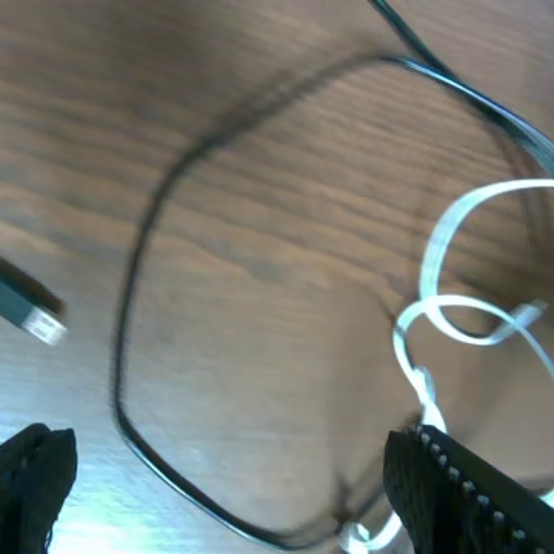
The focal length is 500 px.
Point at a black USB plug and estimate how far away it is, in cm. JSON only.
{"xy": [10, 291], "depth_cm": 20.8}
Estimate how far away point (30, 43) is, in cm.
21.6
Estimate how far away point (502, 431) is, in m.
0.30
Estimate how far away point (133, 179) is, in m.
0.23
